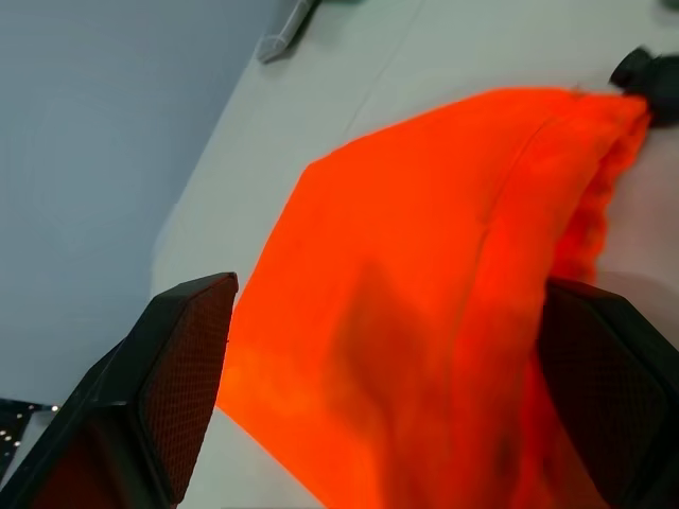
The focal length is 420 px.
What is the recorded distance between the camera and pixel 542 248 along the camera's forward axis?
0.089m

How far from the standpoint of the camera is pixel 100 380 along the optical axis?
0.199 feet

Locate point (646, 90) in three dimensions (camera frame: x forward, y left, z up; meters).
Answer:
(0.101, -0.075, 0.040)

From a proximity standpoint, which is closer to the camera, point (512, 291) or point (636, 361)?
point (636, 361)

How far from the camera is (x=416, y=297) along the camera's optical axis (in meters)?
0.107

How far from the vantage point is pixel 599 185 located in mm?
103

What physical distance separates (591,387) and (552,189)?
43 mm

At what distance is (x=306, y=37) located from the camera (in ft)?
1.318

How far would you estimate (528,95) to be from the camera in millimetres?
114

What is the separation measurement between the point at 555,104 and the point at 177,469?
0.116 m

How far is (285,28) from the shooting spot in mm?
403

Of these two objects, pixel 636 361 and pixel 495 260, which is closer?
pixel 636 361

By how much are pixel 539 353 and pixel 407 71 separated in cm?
17.8

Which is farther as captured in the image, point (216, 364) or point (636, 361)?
point (216, 364)

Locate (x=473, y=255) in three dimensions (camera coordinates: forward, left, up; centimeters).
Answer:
(9.7, -3.1, 0.0)

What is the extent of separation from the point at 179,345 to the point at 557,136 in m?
0.093

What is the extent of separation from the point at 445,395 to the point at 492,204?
0.046m

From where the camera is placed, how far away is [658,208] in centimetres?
9.5

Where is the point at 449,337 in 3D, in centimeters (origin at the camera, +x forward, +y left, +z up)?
(9.4, -2.5, -1.8)

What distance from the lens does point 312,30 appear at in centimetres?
39.4

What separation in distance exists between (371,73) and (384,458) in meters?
0.226
